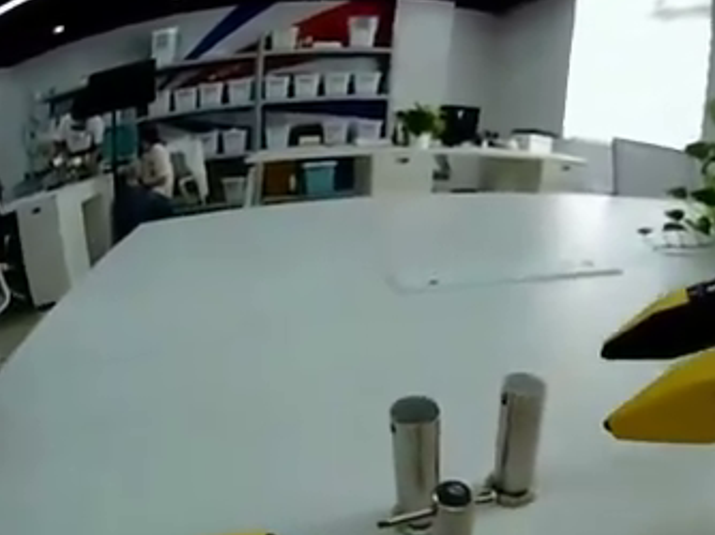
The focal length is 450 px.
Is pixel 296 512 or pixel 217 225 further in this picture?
pixel 217 225

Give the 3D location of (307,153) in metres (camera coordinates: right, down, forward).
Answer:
(-0.411, -0.866, 3.379)

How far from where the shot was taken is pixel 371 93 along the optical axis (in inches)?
199.49

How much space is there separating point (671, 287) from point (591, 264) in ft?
0.376

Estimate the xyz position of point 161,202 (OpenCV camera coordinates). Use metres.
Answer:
(-1.726, -0.604, 3.668)

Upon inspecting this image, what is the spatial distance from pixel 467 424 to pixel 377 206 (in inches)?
28.13

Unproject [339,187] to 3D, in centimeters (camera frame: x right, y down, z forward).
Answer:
(-21.6, -84.9, 479.3)

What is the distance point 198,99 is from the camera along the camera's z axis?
187.02 inches

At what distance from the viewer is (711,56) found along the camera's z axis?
2.094m

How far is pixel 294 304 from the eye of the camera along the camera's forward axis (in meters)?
0.451

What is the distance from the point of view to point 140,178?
3596 mm

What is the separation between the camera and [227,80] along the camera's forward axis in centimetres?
489.7

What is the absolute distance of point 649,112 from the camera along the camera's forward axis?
299.8cm

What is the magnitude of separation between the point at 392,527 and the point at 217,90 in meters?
5.316

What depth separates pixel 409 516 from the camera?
17.8 cm

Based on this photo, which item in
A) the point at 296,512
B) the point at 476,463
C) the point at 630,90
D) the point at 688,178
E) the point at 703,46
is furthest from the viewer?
the point at 630,90

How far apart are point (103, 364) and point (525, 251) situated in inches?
21.05

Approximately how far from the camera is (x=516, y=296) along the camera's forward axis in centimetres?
44.3

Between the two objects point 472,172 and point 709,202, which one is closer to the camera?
point 709,202

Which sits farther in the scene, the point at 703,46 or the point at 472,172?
the point at 472,172

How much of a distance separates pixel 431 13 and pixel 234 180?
3.114 metres

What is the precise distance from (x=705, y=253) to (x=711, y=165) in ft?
0.576

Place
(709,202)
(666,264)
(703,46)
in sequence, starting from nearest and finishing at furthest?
(666,264) → (709,202) → (703,46)
